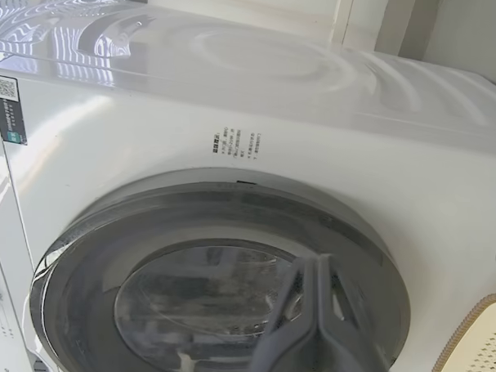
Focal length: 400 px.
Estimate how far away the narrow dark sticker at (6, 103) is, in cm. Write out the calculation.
True size ~ 6.1 cm
Edges: (2, 75), (13, 143)
Size in pixels = sqrt((13 - 2)**2 + (143 - 75)**2) = 69 px
Distance = focal length * true size / size in pixels = 400 * 6.1 / 69 = 35.4 cm
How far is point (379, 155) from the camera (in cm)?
39.2
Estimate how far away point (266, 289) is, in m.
0.504
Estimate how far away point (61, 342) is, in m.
0.467
